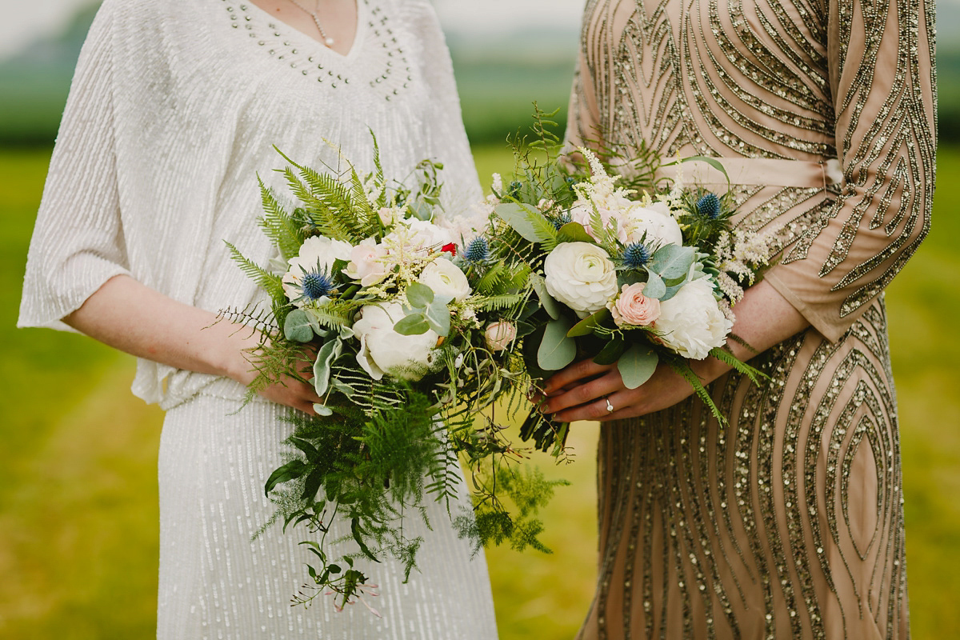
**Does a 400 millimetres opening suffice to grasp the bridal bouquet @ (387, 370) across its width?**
yep

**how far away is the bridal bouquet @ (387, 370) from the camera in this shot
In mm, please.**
1176 millimetres

